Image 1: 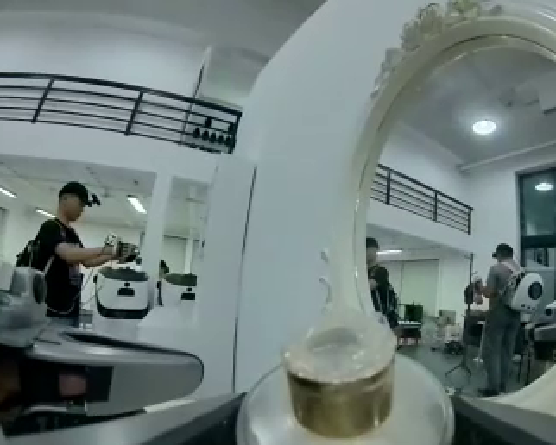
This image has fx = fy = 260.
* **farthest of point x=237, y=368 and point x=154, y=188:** Point x=154, y=188
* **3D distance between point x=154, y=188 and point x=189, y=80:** 2.33 metres
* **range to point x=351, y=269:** 0.50 metres
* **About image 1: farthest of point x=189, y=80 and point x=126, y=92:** Point x=189, y=80
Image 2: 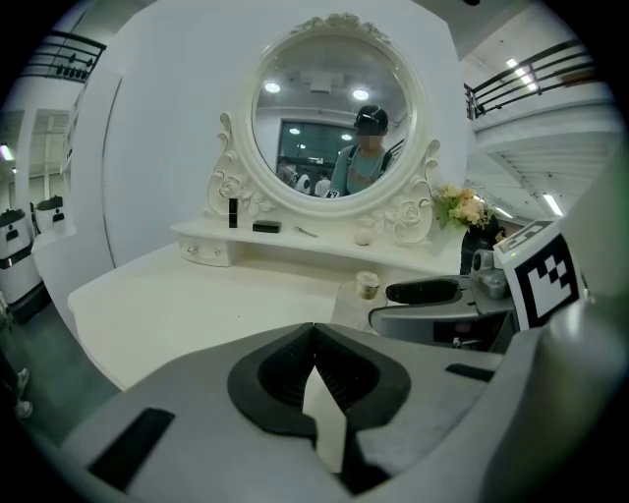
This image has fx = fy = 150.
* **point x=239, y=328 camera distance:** 0.19 metres
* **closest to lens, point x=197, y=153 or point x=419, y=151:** Point x=419, y=151
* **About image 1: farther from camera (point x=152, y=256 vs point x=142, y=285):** Point x=152, y=256
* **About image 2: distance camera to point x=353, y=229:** 0.38 metres
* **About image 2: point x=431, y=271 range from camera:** 0.28 metres
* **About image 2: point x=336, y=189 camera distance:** 0.38 metres
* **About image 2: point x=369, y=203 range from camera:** 0.35 metres
